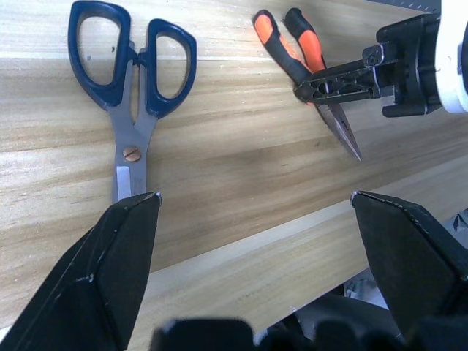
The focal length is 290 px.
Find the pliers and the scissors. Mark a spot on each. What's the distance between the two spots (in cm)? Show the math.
Pliers: pixel (300, 69), depth ≈ 24.3 cm
Scissors: pixel (132, 137), depth ≈ 16.9 cm
Offset across the image ≈ 13.3 cm
Depth offset = 24.3 − 16.9 = 7.4 cm
Distance = √(offset across the image² + depth offset²) = √(13.3² + 7.4²) = 15.2 cm
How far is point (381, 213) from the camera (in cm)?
8.8
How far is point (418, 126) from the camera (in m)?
0.326
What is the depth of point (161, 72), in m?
0.196
